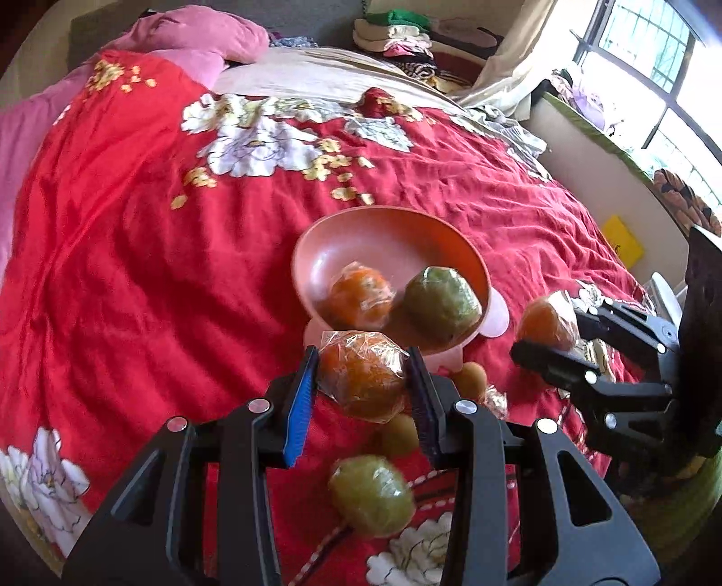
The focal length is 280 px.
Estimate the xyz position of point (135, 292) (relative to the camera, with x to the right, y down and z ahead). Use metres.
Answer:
(-0.165, 0.003, 0.154)

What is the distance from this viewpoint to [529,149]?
114.2cm

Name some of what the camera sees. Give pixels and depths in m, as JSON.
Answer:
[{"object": "pink bowl", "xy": [316, 244], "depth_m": 0.198}, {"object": "wrapped green fruit", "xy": [440, 304], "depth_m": 0.176}]

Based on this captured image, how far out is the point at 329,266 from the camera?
19.9 cm

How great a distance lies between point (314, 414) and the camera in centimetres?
14.4

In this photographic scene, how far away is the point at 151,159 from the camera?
0.24 meters

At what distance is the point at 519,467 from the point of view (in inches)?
2.37

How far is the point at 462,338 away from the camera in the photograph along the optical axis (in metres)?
0.18

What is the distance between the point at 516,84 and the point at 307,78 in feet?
4.20

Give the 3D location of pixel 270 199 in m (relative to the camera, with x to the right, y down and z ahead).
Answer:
(-0.079, -0.078, 0.230)

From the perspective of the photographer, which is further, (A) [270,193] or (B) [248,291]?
(A) [270,193]

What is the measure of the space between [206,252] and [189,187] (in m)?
0.09

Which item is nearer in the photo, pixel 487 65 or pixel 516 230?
pixel 516 230

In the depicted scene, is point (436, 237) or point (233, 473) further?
point (436, 237)

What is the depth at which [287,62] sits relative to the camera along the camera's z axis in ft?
2.42

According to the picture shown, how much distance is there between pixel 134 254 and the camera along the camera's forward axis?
0.17 meters

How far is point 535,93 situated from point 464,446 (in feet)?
6.87

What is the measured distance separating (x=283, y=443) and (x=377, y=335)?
62 millimetres
